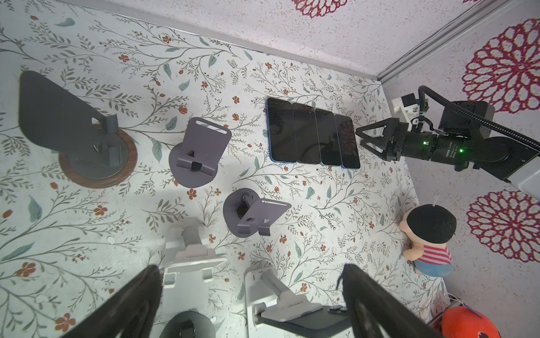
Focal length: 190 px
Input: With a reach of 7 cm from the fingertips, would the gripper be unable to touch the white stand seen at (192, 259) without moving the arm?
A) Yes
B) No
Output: A
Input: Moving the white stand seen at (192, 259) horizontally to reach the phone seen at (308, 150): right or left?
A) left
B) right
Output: B
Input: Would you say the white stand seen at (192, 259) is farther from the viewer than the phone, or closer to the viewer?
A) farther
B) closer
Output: B
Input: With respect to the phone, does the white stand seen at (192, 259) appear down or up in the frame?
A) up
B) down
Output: B
